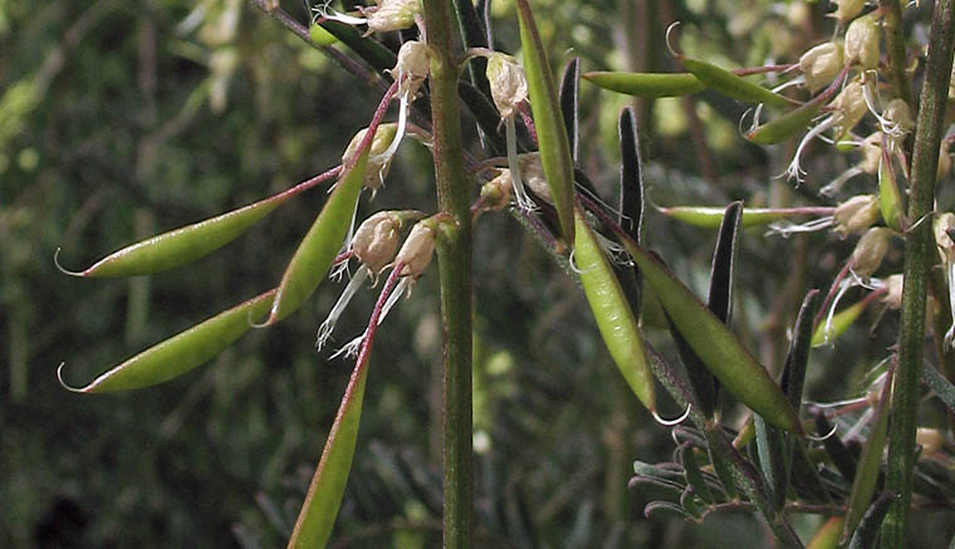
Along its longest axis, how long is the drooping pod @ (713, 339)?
2.9 cm

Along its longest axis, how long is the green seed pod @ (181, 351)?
2.2 cm

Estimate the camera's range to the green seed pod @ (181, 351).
17.5 cm

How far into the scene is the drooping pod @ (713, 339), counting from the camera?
17.5 cm

